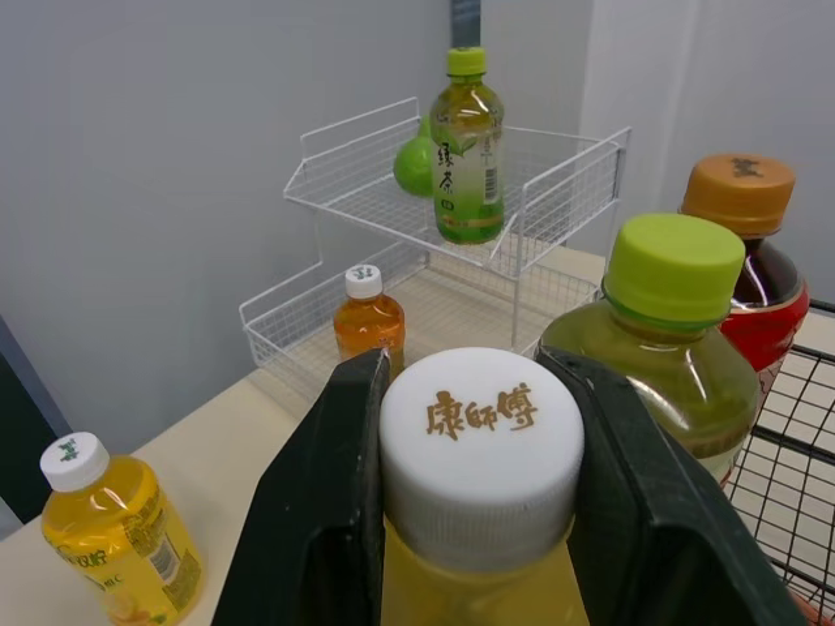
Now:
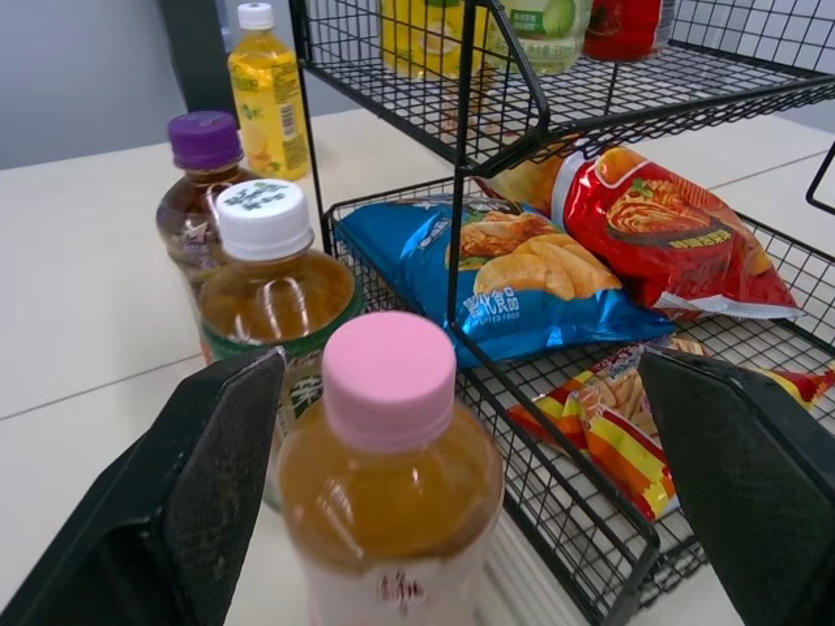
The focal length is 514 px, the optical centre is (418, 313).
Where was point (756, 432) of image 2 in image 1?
on the gripper
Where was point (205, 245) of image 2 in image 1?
out of view
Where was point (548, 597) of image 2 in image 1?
out of view
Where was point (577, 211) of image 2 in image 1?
out of view
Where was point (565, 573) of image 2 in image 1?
out of view
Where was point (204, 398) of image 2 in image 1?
on the gripper
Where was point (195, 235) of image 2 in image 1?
out of view
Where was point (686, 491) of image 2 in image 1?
on the gripper
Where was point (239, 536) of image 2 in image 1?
on the gripper
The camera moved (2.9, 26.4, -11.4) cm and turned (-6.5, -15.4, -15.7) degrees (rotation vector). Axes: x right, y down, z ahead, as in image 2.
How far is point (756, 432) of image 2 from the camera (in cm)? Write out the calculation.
In image 1: it moves with the camera, so can't triangulate
Estimated depth ≈ 6.8 cm
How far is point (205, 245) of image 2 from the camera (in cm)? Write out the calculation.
In image 1: out of view, so can't triangulate
Estimated depth ≈ 23.2 cm
